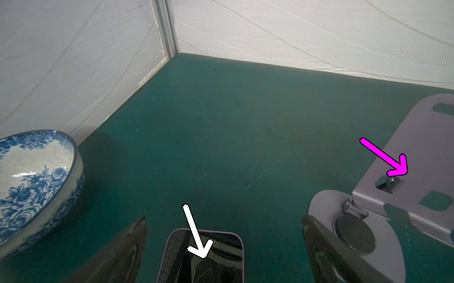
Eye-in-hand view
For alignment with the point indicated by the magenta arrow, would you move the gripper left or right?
Right.
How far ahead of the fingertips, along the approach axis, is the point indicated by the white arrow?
0.021 metres.
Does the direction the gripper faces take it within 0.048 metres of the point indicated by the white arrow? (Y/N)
N.
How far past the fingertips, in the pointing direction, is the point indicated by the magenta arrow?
0.024 metres.
